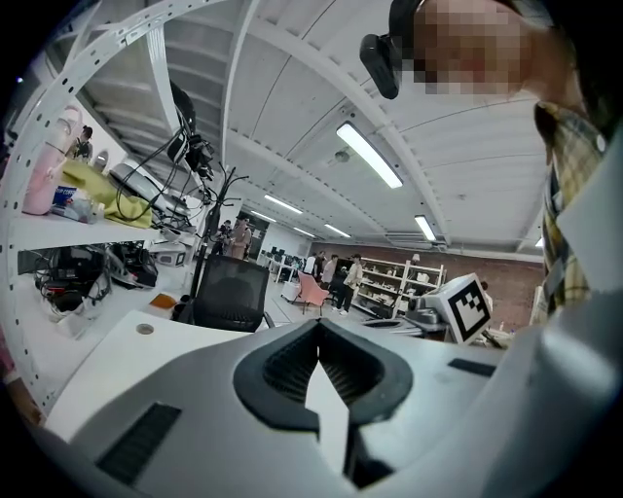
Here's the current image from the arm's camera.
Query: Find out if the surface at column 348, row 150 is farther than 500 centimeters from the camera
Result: no
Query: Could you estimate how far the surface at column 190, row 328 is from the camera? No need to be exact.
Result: approximately 40 centimeters
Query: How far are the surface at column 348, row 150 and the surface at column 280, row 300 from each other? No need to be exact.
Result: approximately 354 centimeters
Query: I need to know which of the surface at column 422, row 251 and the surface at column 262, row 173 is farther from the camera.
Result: the surface at column 422, row 251
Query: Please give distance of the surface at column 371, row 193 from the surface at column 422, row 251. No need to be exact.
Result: approximately 263 centimeters
